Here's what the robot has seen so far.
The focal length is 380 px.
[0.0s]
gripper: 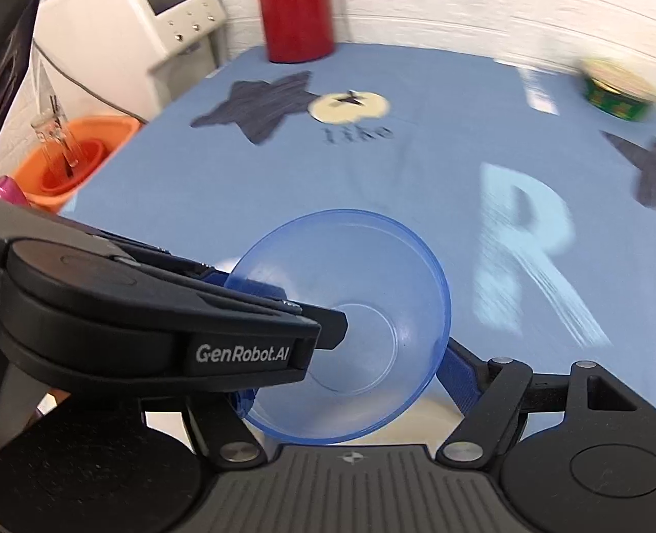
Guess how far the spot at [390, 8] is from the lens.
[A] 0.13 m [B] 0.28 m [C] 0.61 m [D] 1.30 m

C

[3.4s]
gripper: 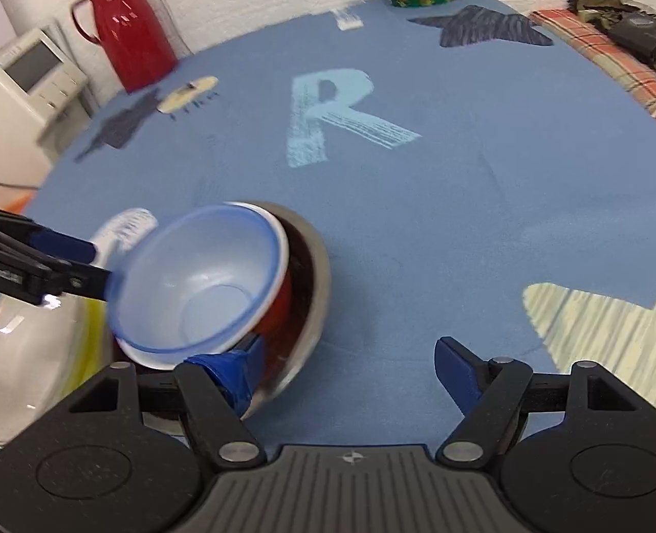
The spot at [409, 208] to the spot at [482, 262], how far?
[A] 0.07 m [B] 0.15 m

A

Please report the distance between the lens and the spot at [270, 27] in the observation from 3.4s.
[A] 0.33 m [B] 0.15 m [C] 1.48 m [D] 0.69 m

D

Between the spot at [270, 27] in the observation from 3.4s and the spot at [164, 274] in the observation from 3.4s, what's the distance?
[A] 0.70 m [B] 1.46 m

A

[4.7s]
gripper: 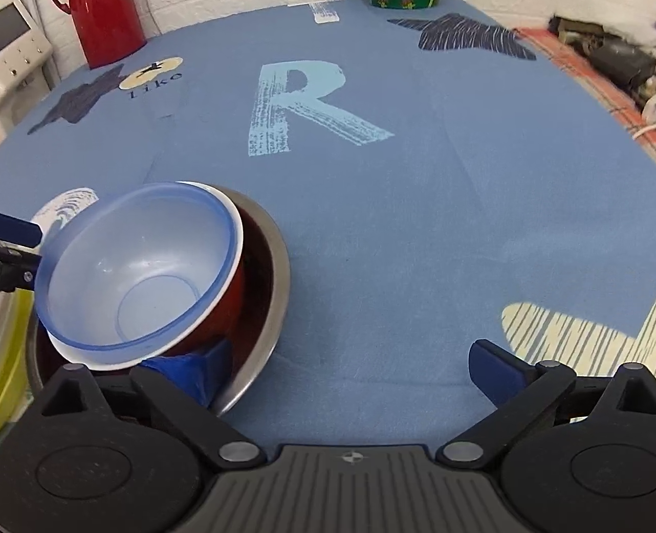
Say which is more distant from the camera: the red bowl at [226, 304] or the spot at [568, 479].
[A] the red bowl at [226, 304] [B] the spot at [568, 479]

A

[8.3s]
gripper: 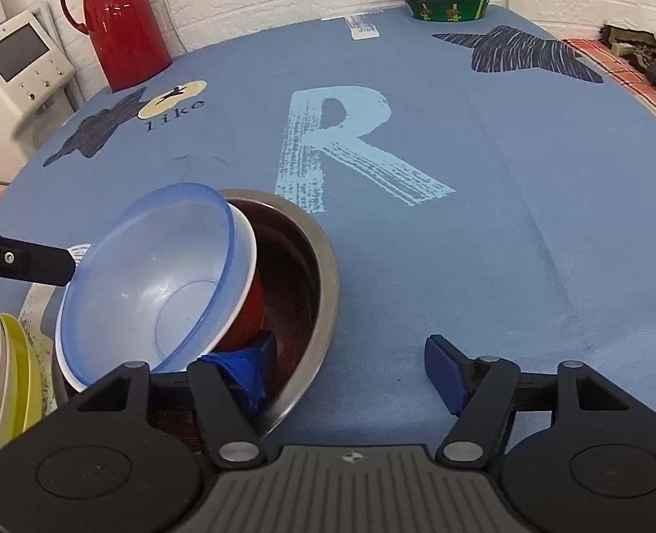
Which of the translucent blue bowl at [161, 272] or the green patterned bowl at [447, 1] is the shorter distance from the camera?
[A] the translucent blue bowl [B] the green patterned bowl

A

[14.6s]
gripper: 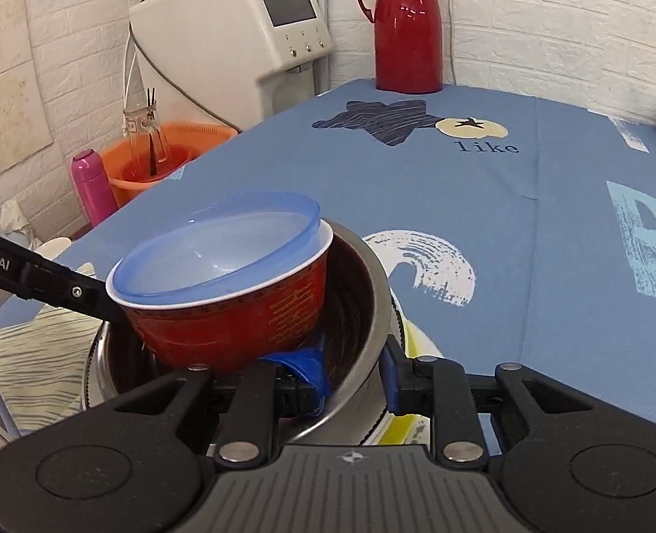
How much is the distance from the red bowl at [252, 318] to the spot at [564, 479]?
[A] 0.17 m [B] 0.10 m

B

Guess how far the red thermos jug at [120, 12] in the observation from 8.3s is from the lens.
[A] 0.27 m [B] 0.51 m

B

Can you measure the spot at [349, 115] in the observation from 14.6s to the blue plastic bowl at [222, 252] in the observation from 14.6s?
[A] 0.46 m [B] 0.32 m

A

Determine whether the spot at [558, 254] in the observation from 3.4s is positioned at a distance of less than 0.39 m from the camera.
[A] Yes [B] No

A

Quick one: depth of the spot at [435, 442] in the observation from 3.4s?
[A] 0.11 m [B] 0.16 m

B

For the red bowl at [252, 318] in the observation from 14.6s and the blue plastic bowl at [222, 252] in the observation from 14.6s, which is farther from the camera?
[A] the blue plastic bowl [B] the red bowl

A

